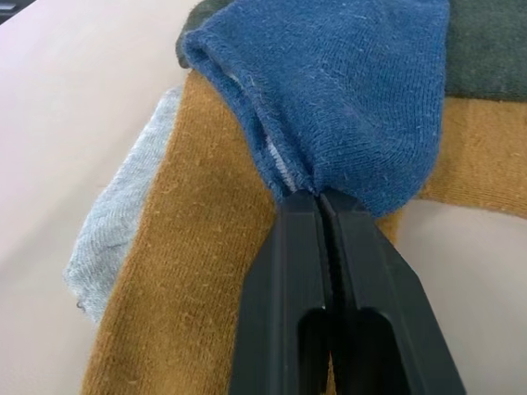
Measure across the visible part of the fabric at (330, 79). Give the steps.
True span ≈ 8.1 cm
Opposite edges: (203, 73), (443, 86)
Apparent span = √((443 − 203)² + (86 − 73)²) = 240 px
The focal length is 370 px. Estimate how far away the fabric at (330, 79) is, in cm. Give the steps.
Distance from the camera = focal length × true span / apparent span = 370 × 8.1 / 240 = 12.5 cm
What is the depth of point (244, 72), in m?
0.115
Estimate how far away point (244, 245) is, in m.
0.097
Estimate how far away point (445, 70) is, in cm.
12.9
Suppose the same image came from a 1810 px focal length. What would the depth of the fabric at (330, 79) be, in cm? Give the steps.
Distance from the camera = focal length × true span / apparent span = 1810 × 8.1 / 240 = 61.1 cm
